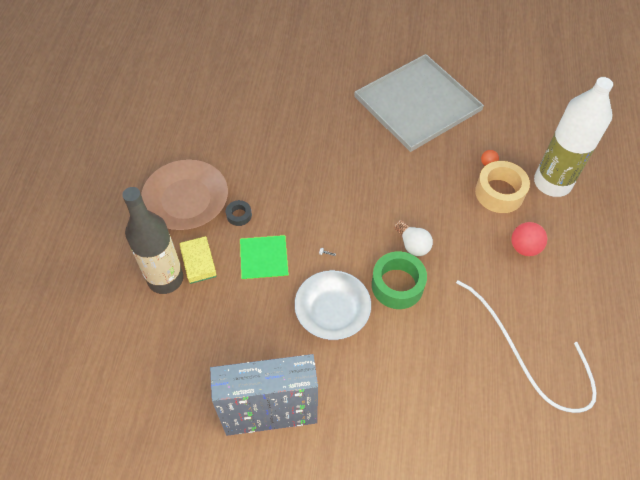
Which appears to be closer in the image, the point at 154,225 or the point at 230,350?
the point at 154,225

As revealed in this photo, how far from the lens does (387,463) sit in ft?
3.854

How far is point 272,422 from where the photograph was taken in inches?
45.90

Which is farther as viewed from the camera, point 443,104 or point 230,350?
point 443,104

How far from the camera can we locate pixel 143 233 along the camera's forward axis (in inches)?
46.11

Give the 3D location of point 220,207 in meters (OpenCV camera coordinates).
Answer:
(-0.218, -0.071, 1.436)

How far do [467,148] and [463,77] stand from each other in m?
0.235

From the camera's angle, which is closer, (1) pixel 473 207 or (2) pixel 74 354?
(2) pixel 74 354

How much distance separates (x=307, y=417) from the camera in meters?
1.170

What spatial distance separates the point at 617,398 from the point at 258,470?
0.687 meters

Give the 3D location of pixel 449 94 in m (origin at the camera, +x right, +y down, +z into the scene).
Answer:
(0.326, -0.366, 1.645)

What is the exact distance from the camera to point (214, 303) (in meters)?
1.337

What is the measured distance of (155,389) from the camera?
48.89 inches

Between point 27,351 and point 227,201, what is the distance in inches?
20.15

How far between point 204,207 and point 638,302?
0.942 metres

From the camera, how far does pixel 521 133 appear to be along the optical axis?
1.584 metres

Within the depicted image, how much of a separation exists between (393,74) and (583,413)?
92.4 cm

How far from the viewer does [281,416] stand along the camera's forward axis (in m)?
1.143

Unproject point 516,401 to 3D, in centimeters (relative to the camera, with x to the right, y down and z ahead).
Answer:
(37.1, 30.5, 123.7)

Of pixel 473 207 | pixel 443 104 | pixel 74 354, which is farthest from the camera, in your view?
pixel 443 104

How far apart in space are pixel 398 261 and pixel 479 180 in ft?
0.919

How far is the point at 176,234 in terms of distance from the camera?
4.670 feet

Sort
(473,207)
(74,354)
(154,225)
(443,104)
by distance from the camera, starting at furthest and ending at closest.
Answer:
(443,104) → (473,207) → (74,354) → (154,225)
